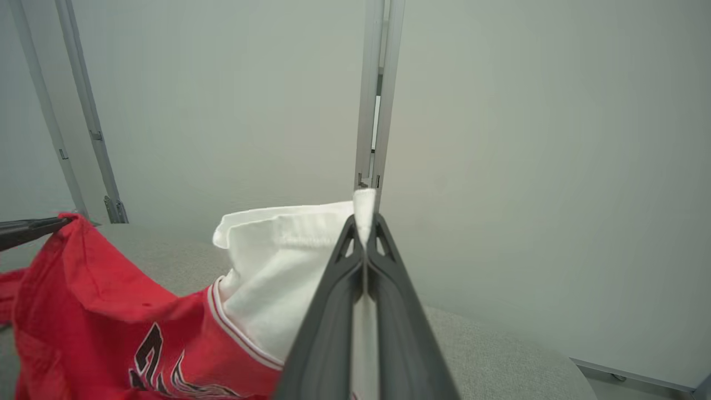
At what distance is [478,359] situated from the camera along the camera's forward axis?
376 mm

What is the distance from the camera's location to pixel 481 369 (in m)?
0.361

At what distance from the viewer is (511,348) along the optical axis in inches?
15.75

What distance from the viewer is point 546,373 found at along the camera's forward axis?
14.49 inches

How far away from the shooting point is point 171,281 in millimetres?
436

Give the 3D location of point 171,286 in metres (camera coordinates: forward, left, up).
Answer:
(0.427, 0.291, -0.141)

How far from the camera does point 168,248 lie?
51.7 centimetres

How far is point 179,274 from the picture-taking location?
45.6 centimetres

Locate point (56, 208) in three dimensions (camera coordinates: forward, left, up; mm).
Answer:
(821, 941, -34)

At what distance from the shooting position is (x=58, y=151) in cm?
78.4

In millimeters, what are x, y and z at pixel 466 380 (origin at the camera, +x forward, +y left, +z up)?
(345, -142, -233)

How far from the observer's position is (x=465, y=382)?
1.121ft
